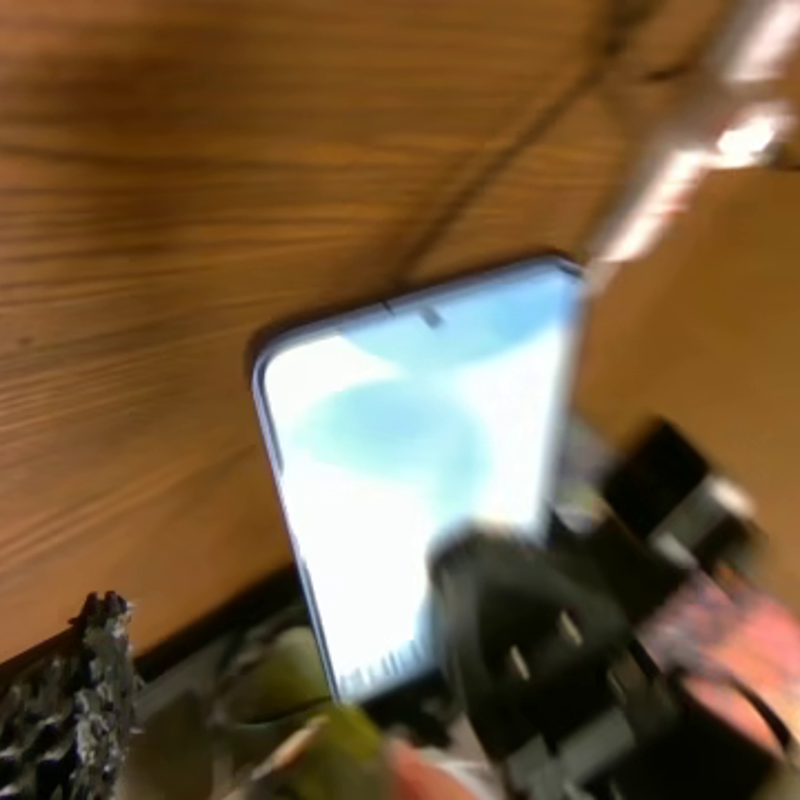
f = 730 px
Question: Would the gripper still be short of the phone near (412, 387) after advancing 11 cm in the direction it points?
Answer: no

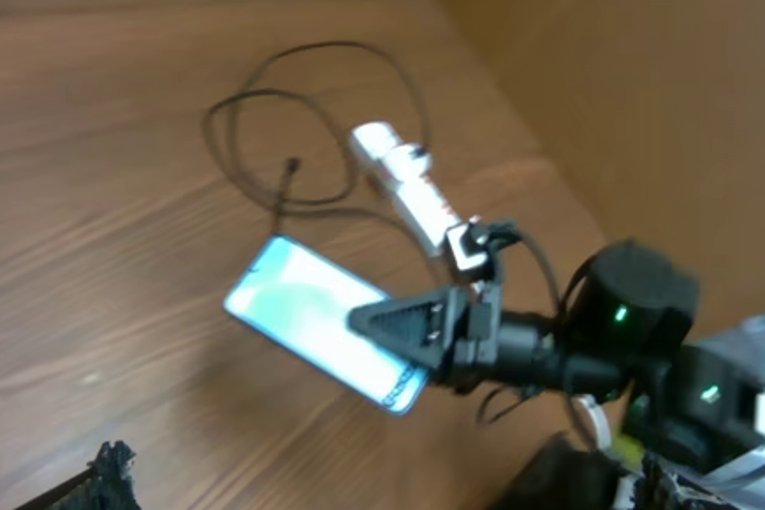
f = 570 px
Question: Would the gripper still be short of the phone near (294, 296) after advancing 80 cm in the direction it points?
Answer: no

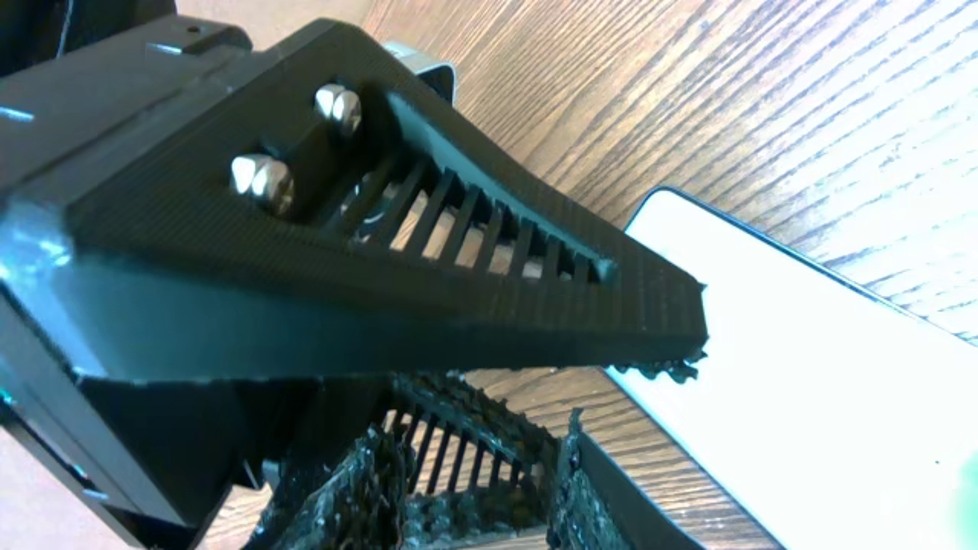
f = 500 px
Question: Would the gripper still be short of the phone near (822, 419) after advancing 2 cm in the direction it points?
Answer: yes

